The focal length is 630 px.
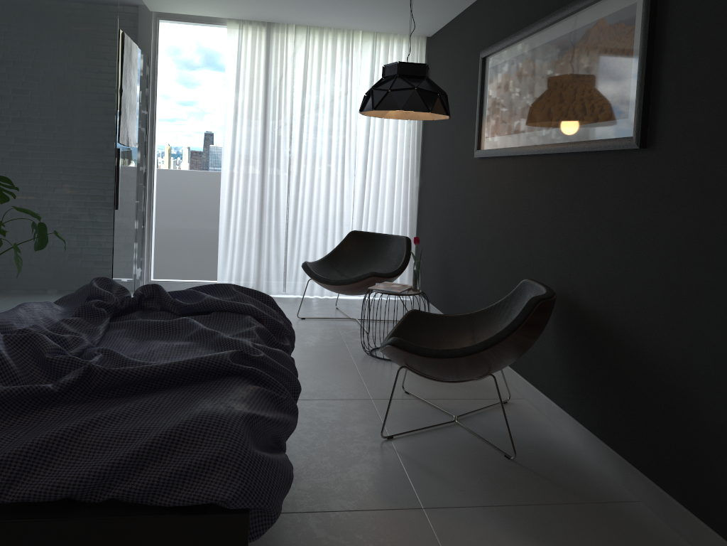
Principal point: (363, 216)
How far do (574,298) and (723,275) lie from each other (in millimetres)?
978

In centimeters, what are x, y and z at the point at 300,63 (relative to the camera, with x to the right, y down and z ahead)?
(-57, -140, 573)

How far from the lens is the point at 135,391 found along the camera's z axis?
1.85 m

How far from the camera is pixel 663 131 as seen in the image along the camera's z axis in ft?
7.71

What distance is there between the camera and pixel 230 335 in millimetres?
2333

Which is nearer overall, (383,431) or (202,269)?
(383,431)

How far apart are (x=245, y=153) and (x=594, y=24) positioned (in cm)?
357

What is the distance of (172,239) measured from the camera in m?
5.78

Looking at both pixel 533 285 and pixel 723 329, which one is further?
pixel 533 285

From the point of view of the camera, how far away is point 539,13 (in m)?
3.48

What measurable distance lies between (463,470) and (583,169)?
4.73 feet

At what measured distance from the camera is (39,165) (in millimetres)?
4378

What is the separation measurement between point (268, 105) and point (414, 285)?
2.49m

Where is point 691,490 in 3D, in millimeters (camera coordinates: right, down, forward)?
(1109, 921, 2118)

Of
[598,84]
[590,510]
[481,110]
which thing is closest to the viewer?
[590,510]

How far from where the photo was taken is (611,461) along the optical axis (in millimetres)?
2578

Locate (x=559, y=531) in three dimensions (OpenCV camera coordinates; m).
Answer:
(0.67, 1.07, 2.14)

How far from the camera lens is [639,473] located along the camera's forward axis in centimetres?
240

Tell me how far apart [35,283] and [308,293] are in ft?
7.67

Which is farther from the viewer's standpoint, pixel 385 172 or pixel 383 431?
pixel 385 172

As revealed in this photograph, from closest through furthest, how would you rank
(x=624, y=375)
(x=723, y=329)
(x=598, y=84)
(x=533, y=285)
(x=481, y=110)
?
(x=723, y=329) → (x=624, y=375) → (x=598, y=84) → (x=533, y=285) → (x=481, y=110)

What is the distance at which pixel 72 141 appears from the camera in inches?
173

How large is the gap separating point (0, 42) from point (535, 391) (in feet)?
13.5
